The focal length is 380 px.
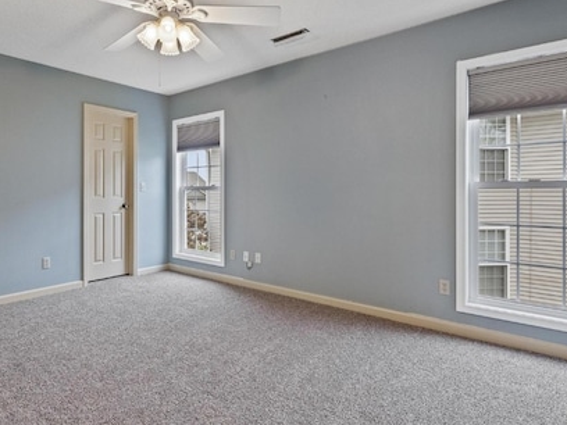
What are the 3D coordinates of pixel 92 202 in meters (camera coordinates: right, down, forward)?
(-2.33, -0.12, 4.24)

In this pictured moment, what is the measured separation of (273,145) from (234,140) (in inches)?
22.4

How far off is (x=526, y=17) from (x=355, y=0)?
1202mm

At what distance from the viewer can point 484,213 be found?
325 centimetres

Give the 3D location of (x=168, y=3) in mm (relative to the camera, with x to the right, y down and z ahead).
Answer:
(-668, -1219, 2038)

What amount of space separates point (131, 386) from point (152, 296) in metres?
1.84

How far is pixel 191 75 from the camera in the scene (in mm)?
4250

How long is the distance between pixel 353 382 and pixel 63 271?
10.8ft

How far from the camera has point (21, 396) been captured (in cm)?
190

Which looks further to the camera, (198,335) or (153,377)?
(198,335)

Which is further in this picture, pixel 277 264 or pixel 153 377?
pixel 277 264

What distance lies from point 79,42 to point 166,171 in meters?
2.27

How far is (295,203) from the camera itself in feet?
13.4

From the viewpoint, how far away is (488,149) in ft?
10.6

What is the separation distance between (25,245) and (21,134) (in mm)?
1167

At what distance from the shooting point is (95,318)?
3129mm

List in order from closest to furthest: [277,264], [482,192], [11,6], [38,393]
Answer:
1. [38,393]
2. [11,6]
3. [482,192]
4. [277,264]

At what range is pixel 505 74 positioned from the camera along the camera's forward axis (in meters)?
3.04

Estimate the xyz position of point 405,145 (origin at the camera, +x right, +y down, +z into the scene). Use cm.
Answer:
(101, -59, 343)

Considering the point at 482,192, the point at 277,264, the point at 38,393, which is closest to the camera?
the point at 38,393

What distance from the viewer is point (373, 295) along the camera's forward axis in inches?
143

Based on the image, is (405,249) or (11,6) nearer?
(11,6)

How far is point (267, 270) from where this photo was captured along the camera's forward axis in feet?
14.1
